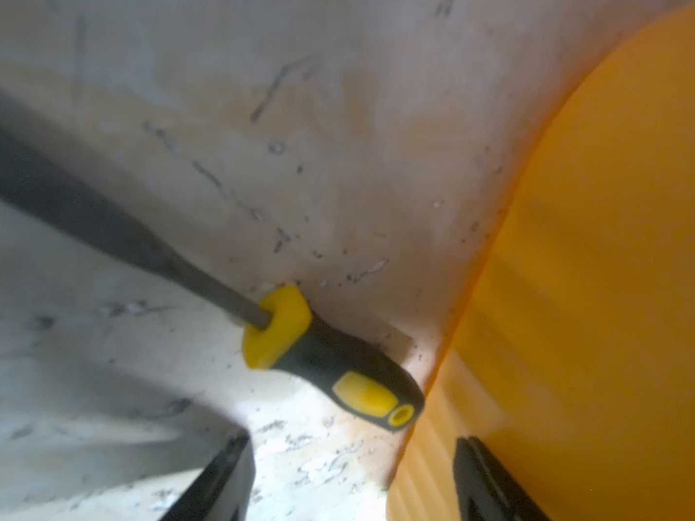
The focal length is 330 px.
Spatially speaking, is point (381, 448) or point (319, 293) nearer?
point (319, 293)

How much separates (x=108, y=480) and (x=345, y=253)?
0.222ft

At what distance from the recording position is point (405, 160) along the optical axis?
6.0 centimetres

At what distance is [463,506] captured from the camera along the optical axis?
88 millimetres

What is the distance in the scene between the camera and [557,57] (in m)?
0.060

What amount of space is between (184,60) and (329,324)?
0.048 m

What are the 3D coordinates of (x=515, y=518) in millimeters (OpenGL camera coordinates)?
(33, -48, -62)

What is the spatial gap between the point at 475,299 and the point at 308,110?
0.062 m

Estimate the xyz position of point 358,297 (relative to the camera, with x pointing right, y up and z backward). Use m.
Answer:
(0.002, -0.008, -0.071)

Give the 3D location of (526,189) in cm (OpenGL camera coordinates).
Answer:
(4.0, 1.5, -7.3)

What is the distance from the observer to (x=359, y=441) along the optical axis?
0.103 m

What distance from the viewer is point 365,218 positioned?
0.204 ft

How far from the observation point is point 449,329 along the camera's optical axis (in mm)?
91

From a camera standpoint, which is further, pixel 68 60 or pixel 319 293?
pixel 319 293

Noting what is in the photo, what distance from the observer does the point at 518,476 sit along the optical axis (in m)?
0.074

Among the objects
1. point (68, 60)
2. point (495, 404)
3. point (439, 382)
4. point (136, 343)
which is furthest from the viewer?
point (439, 382)

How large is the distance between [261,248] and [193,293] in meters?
0.013

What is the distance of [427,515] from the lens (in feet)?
0.362

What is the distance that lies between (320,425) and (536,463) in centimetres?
5.3

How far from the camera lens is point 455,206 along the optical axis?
0.069 meters

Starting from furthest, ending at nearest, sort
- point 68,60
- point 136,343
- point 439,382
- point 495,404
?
point 439,382 > point 495,404 > point 136,343 > point 68,60

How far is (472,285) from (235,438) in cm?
6.9

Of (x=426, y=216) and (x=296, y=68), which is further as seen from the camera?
(x=426, y=216)
